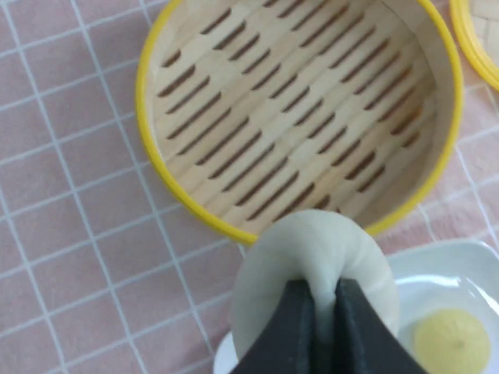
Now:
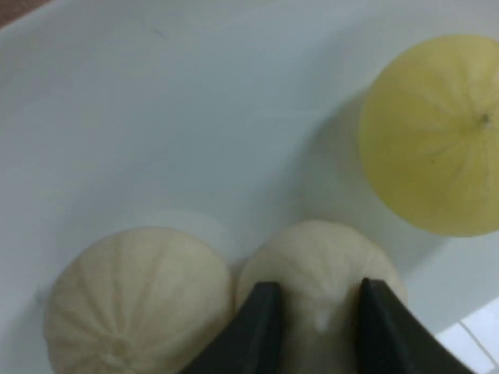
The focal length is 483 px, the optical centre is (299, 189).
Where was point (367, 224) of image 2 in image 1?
out of view
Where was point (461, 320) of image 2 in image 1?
out of view
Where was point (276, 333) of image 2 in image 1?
on the gripper
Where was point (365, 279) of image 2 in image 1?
on the gripper
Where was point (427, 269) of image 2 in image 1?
out of view
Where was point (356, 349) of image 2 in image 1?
on the gripper
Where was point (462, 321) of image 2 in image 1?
out of view
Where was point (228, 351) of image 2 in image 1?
on the gripper
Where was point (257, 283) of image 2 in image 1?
on the gripper
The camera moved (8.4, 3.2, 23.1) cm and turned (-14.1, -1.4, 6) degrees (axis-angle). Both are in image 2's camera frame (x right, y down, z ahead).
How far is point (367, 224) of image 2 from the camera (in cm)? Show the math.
Match in image 1: out of view, so can't triangulate
Estimated depth ~ 15.4 cm
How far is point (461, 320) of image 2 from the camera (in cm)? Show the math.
Match in image 1: out of view, so can't triangulate
Estimated depth ~ 16.2 cm
